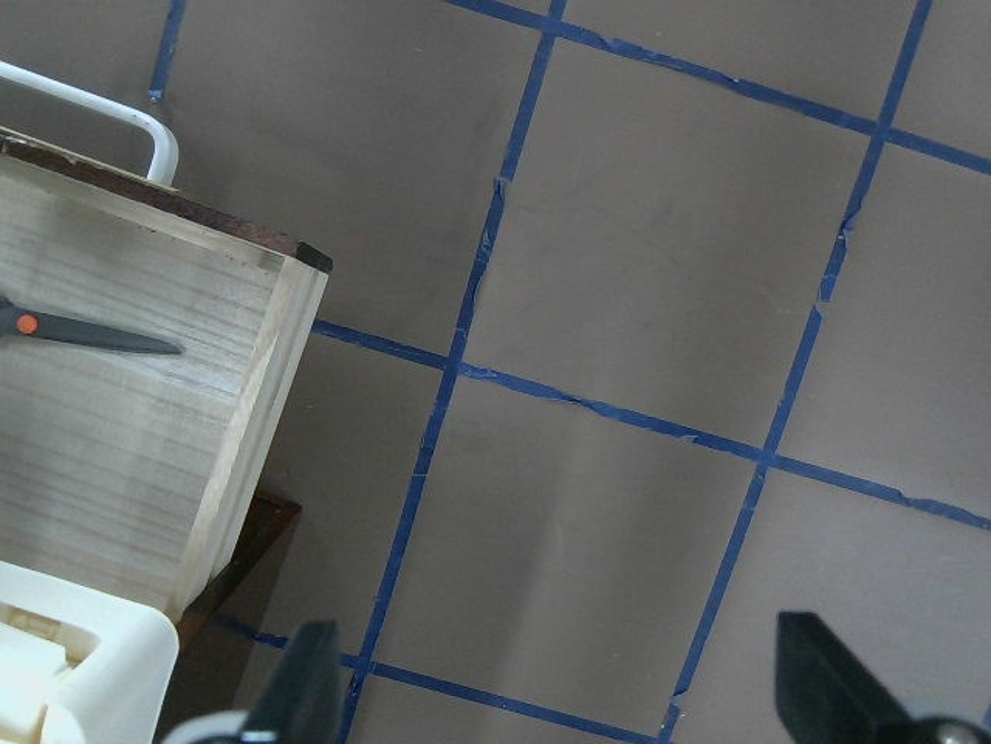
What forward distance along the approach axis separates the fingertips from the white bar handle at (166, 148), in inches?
8.2 inches

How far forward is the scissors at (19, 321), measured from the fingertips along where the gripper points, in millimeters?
228 millimeters

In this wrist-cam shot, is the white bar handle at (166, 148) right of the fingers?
no

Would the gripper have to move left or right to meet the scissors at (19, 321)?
left

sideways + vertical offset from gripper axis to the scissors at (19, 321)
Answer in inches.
left by 10.6 inches, up by 2.5 inches

